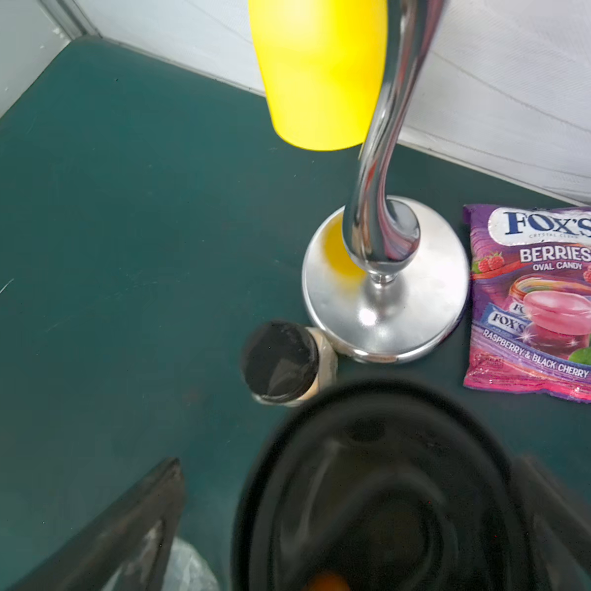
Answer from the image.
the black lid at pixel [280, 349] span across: 4 centimeters
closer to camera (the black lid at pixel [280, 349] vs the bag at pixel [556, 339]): the black lid
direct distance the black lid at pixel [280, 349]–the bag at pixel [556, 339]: 21 centimeters
